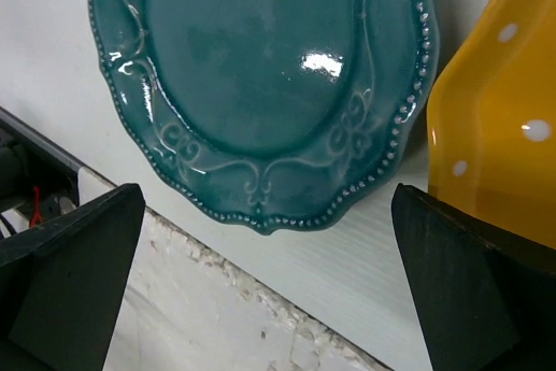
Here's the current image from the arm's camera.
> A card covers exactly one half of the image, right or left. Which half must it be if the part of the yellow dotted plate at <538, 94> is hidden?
right
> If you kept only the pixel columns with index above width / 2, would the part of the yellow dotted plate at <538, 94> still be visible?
yes
